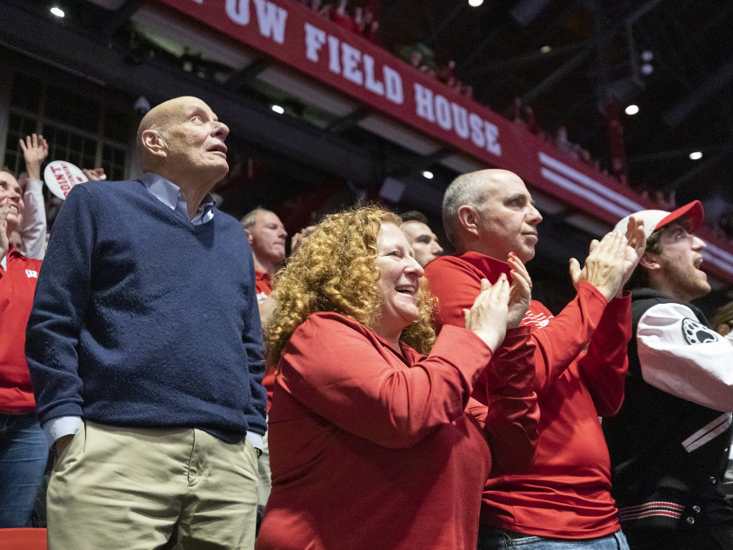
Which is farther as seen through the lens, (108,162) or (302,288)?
(108,162)

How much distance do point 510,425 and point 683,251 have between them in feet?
3.37

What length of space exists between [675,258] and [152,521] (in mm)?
1565

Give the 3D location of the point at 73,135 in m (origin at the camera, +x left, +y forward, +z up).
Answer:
(2.21, 5.79, 1.05)

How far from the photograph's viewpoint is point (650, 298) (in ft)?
6.62

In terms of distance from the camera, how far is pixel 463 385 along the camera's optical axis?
130cm

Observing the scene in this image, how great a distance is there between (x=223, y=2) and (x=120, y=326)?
3618 millimetres

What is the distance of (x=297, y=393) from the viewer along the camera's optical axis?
52.8 inches

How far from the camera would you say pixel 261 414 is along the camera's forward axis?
1781 mm

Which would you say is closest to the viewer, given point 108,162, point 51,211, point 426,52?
point 51,211

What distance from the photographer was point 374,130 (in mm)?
6162

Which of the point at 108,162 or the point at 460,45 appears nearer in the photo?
the point at 108,162

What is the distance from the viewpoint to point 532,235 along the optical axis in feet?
6.64

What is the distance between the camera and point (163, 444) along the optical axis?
4.94ft

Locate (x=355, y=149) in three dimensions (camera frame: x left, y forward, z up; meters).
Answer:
(0.10, 6.65, 1.09)

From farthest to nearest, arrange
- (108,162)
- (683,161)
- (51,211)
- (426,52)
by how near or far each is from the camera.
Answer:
(683,161) → (426,52) → (108,162) → (51,211)

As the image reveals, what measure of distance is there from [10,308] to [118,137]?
4.08m

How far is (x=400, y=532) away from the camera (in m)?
1.26

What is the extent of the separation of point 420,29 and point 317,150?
534cm

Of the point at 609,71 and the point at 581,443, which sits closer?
the point at 581,443

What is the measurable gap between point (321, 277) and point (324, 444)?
0.35 meters

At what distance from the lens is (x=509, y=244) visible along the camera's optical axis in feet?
6.61

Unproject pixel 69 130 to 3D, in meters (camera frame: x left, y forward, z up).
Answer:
(2.23, 5.76, 1.09)
